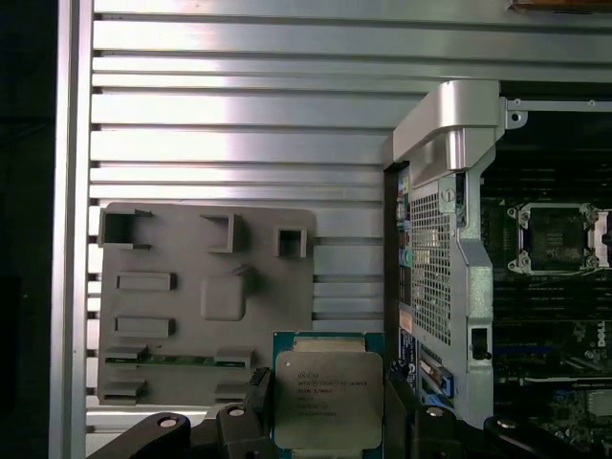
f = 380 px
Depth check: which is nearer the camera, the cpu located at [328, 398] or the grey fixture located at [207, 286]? the cpu
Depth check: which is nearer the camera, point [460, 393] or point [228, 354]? point [460, 393]
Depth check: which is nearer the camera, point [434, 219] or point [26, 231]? point [434, 219]
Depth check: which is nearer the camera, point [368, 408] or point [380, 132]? point [368, 408]
